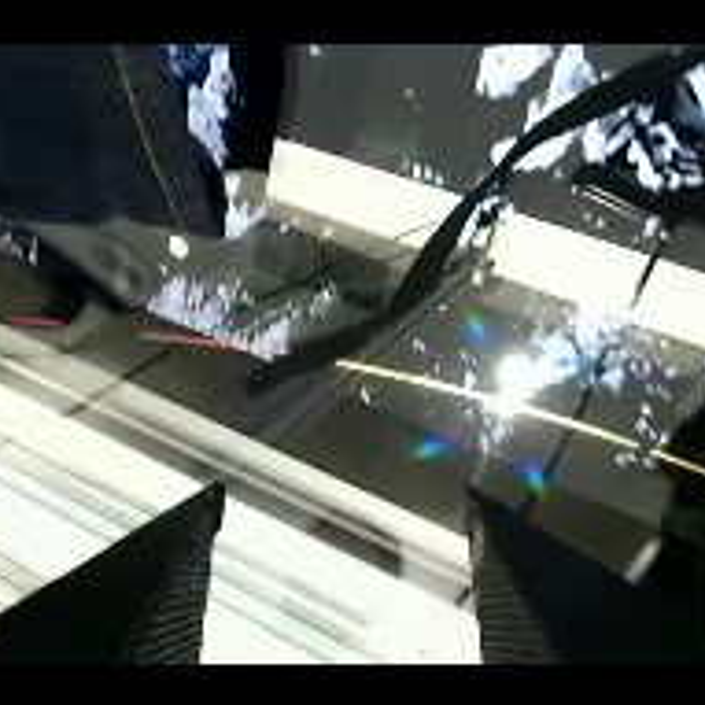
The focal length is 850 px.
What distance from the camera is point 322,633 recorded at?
358 millimetres

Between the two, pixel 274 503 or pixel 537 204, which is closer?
pixel 537 204

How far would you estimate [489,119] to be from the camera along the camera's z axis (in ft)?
0.768

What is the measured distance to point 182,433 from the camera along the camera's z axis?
35.5cm

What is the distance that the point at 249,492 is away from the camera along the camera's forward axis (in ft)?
1.142

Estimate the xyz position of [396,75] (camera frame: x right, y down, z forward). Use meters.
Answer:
(0.012, -0.077, 0.240)

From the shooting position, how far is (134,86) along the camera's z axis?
0.921 feet

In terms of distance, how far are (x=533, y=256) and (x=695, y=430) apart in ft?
0.223

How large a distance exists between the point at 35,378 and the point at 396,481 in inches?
7.34

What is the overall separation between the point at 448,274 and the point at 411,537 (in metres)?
0.108

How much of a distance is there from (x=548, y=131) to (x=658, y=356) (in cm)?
7.0

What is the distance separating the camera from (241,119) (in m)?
0.270

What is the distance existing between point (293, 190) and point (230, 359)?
0.257ft

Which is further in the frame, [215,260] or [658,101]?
[215,260]

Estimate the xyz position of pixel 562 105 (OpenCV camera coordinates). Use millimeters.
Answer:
(54, -63, 224)

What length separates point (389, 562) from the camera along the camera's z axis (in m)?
0.326

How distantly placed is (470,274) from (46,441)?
242 mm

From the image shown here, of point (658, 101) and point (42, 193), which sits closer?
point (658, 101)

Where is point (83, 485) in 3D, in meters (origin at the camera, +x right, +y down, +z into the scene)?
(-0.130, 0.064, 0.400)

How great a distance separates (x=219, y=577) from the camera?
14.73 inches

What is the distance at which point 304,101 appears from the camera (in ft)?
0.841
